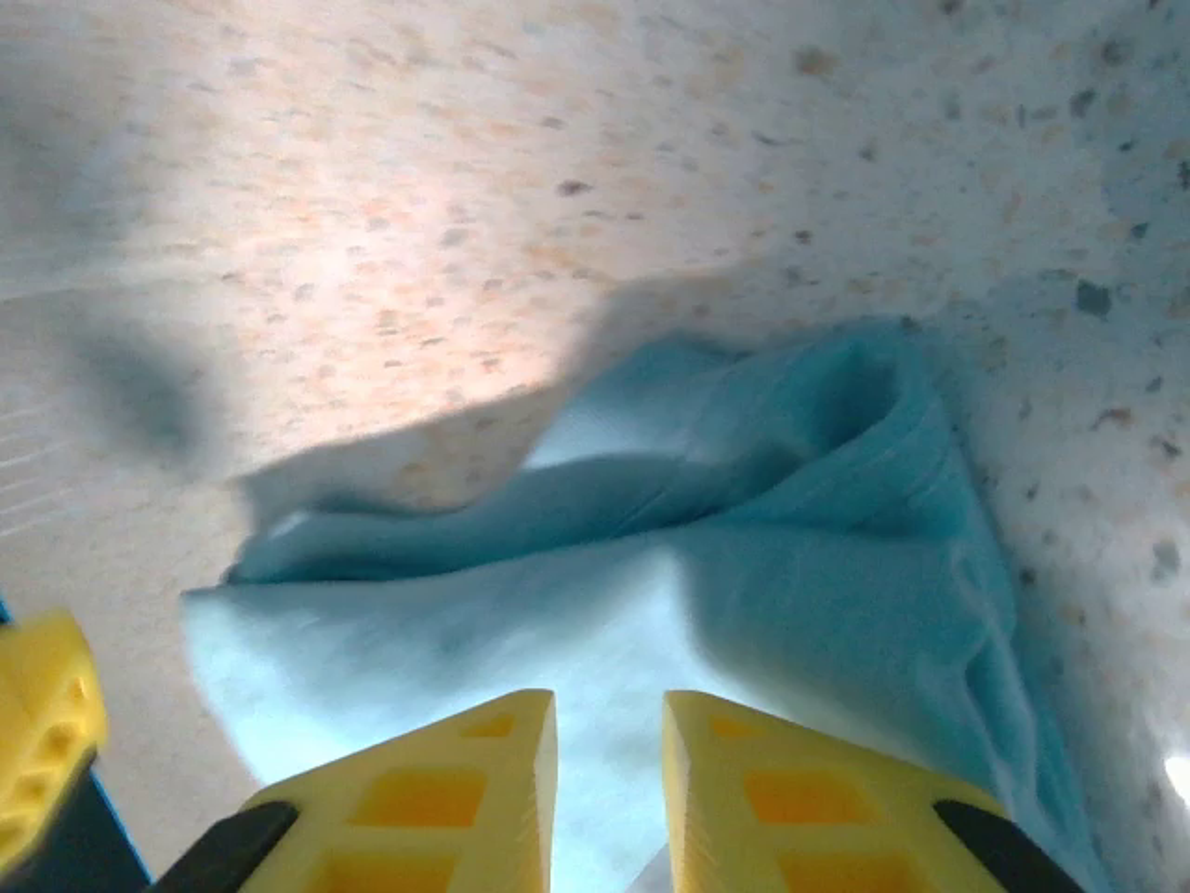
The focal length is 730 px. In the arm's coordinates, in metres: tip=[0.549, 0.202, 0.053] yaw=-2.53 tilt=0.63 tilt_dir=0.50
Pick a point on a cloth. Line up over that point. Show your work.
Cloth: at (757, 531)
Spot straight below the gripper: (677, 654)
Gap right in the picture ≈ 0.008 m
Gap up in the picture ≈ 0.020 m
Picture right, in the arm's axes = (cos(yaw), sin(yaw)) = (cos(-2.53), sin(-2.53)) = (-0.819, -0.574)
Picture up, in the arm's axes = (-sin(yaw), cos(yaw)) = (0.574, -0.819)
Move = gap right * picture right + gap up * picture up = 0.008 * (-0.819, -0.574) + 0.020 * (0.574, -0.819) = (0.005, -0.021) m
New position = tip + move = (0.549, 0.202) + (0.005, -0.021) = (0.554, 0.181) m
Length of the move = sqrt(0.005^2 + (-0.021)^2) = 0.022 m
Lined up before moving (within 0.02 m)? 0.022 >= 0.02, so no
